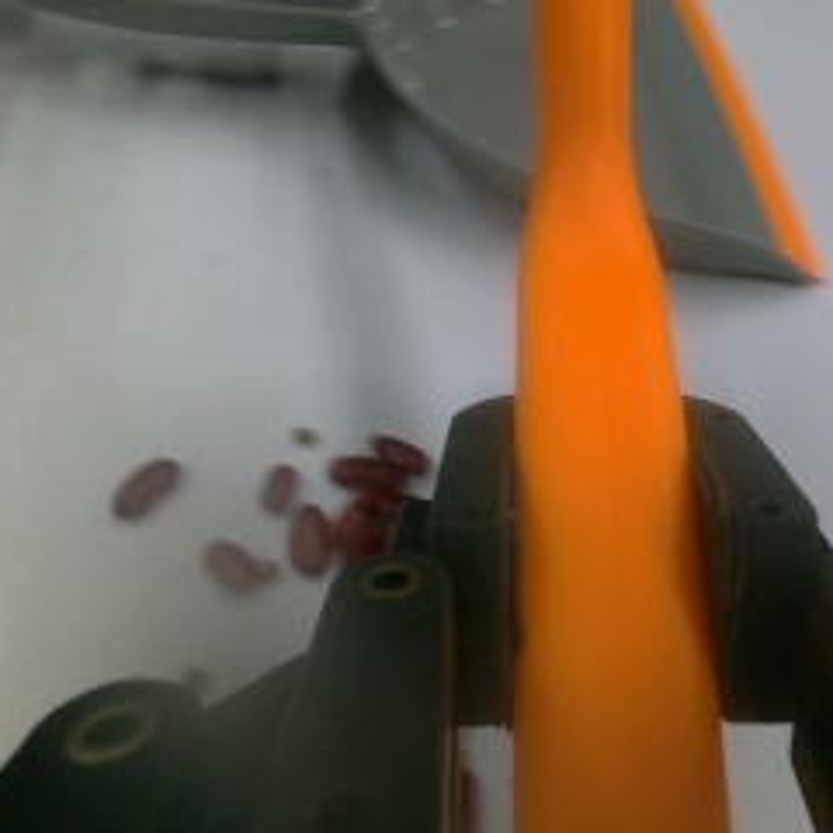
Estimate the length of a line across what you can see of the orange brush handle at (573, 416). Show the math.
True size ≈ 2.0 cm
Endpoints: (515, 416), (682, 416)
Apparent size = 682 − 515 = 167 px
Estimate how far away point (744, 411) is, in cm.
21.8
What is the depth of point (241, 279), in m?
0.213
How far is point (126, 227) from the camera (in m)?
0.216
